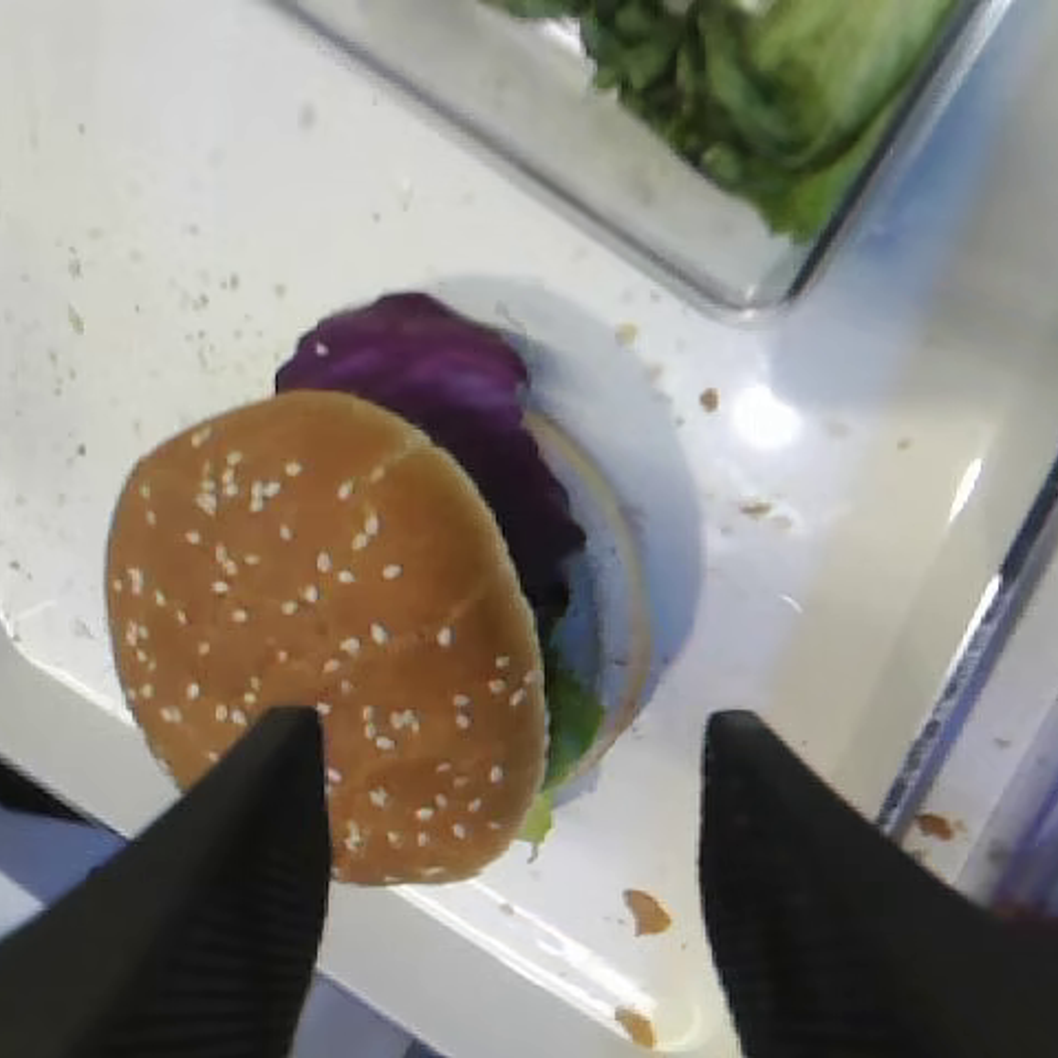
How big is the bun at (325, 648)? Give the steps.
Real span ≈ 8.4 cm
Endpoints: (235, 410), (414, 880)
Span in the image = √((414 − 235)² + (880 − 410)²) = 503 px
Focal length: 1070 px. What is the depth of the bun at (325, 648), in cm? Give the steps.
Distance from the camera = focal length × real span ÷ span in the image = 1070 × 8.4 ÷ 503 = 17.9 cm
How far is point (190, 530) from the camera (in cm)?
17.7
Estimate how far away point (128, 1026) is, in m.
0.065
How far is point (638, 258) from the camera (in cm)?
19.2
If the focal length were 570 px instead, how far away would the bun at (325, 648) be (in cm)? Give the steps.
Distance from the camera = focal length × real span ÷ span in the image = 570 × 8.4 ÷ 503 = 9.5 cm
